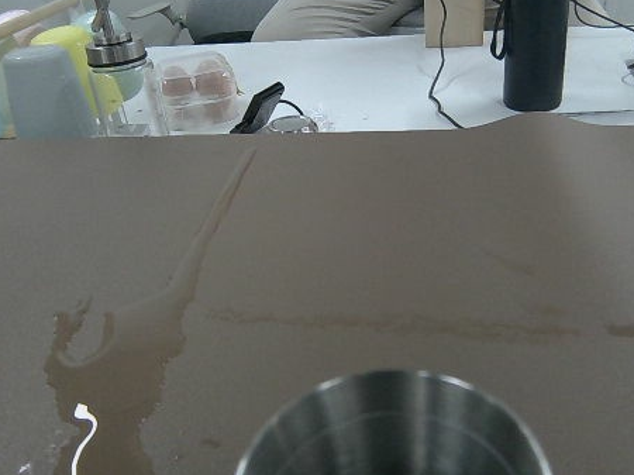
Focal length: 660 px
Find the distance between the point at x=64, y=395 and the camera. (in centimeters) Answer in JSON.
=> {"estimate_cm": 29.4}
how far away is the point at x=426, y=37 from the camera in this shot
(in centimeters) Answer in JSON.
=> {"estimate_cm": 105.7}
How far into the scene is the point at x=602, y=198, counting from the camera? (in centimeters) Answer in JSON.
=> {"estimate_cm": 38.7}
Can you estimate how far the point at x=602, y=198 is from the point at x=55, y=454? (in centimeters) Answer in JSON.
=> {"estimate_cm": 32.0}
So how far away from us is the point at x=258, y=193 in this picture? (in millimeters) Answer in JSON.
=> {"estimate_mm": 443}
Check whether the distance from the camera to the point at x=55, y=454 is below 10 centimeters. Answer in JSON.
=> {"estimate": false}
